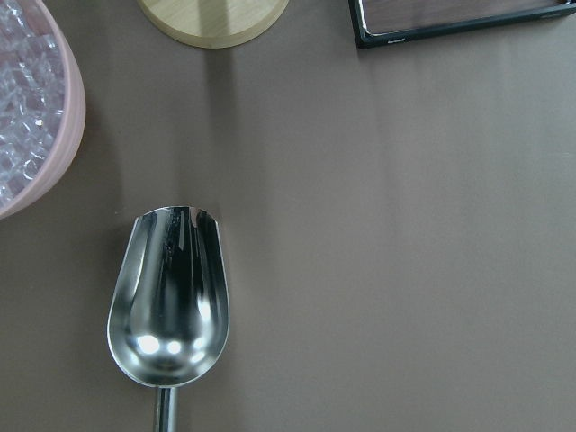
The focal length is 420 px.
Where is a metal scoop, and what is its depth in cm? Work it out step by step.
Position in the image: (168, 310)
Opposite edges: (108, 319), (228, 319)
Size in pixels = 228 - 108 = 120 px
Actual size ≈ 9.8 cm
Distance = focal length × actual size / size in pixels = 420 × 9.8 / 120 = 34.3 cm
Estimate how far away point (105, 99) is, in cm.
38.1
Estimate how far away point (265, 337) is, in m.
0.385
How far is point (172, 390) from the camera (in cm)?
33.8
